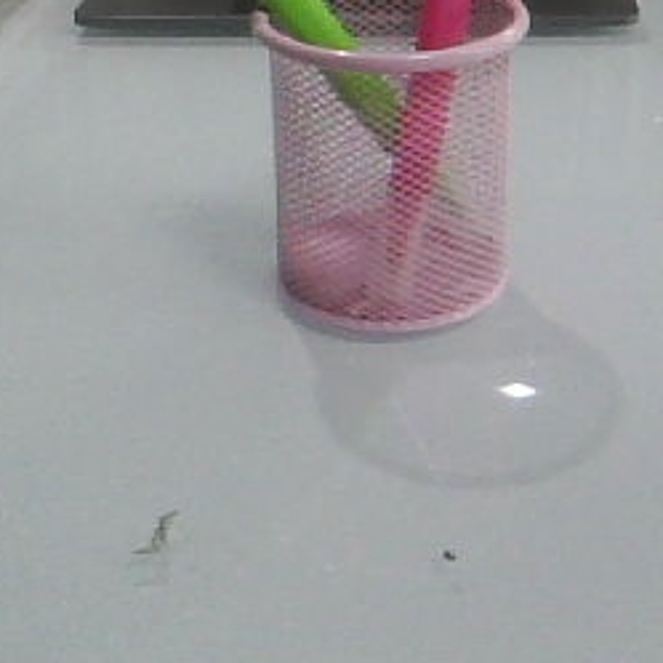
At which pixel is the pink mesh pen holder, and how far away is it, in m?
(392, 171), 0.407 m
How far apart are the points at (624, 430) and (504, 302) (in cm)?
7.6
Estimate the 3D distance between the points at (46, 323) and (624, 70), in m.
0.328
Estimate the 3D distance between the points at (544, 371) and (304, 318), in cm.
8.2
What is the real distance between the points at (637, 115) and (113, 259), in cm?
25.1
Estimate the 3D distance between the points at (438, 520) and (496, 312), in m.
0.107
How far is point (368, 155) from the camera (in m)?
0.404
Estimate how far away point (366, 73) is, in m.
0.390
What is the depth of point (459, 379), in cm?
41.3
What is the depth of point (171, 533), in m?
0.351
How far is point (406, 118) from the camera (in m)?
0.399
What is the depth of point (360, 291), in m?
0.425
